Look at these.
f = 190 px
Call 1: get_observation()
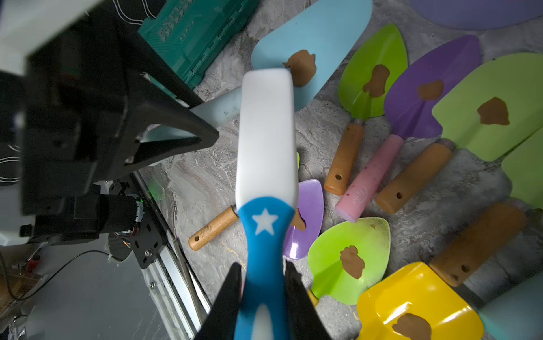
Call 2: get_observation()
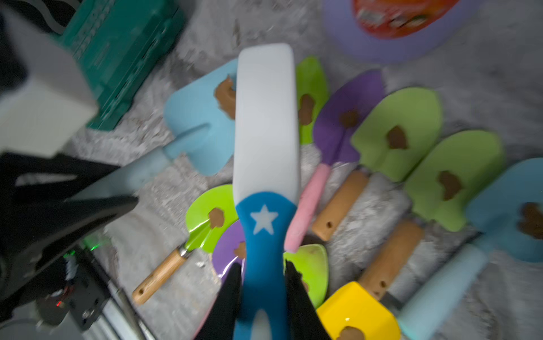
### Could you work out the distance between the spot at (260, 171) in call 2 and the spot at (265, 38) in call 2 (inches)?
10.1 inches

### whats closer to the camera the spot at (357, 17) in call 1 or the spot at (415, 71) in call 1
the spot at (357, 17) in call 1

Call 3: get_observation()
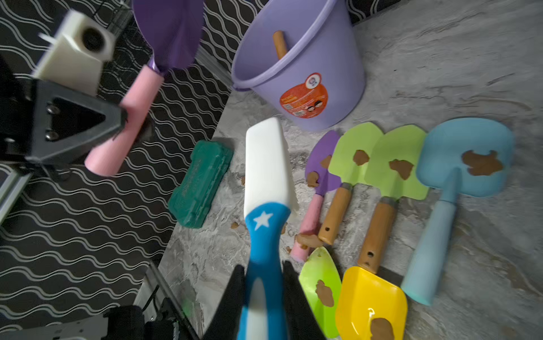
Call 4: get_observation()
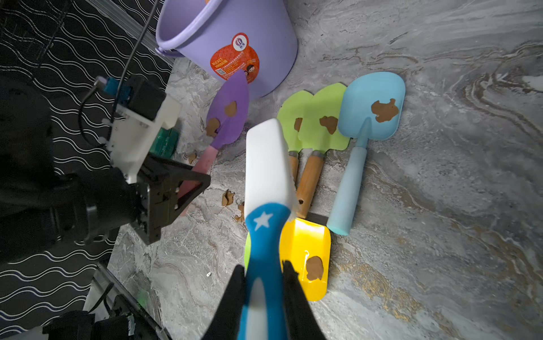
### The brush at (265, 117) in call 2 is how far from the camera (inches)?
4.0 inches

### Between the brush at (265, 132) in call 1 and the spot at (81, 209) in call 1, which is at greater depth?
the spot at (81, 209) in call 1

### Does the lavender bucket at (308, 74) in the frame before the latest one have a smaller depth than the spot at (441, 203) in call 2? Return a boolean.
false

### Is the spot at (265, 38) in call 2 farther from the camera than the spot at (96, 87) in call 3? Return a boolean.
true

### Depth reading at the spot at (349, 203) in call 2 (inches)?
8.0 inches

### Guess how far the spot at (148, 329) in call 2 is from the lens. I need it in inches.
11.0 inches

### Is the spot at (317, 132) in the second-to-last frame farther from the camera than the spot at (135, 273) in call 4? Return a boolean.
false

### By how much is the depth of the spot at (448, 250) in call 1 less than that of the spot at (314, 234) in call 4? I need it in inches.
2.8 inches

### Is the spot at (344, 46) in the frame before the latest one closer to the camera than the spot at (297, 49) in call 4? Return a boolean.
true

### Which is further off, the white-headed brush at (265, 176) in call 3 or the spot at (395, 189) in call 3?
the spot at (395, 189) in call 3

